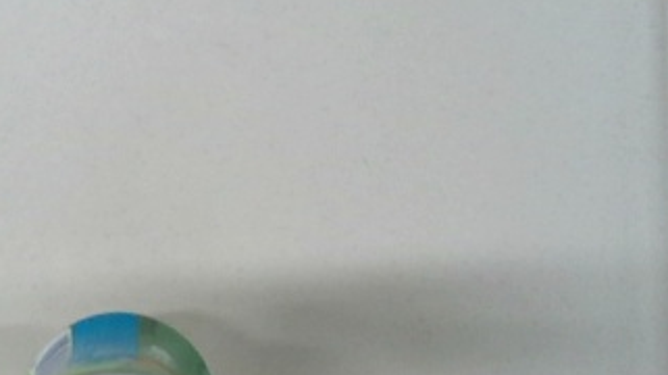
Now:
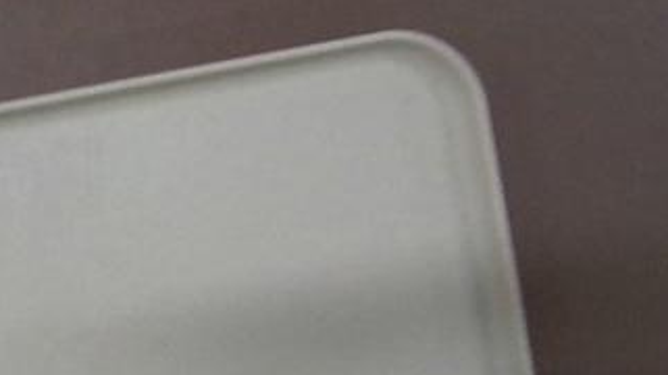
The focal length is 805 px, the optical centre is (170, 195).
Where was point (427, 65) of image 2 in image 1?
out of view
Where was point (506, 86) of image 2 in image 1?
out of view
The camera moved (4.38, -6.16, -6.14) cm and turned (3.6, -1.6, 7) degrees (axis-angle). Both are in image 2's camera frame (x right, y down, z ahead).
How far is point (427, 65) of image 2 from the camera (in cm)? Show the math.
In image 1: out of view, so can't triangulate
Depth by eye: about 31.4 cm
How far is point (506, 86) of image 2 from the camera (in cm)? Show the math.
In image 1: out of view, so can't triangulate
Depth by eye: about 31.8 cm
